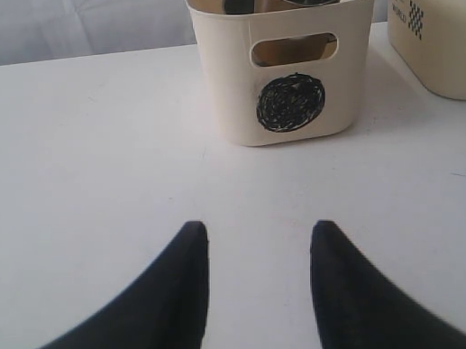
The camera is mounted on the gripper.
[request] Is the circle bin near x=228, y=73 to your left, gripper-wise? Write 1 for yes and 0 for no.
[reply] 1
[request] Distance from the jaw tips to the circle bin along the approach axis? I need it in millimetres. A rough figure will do. Just the number.
[reply] 336
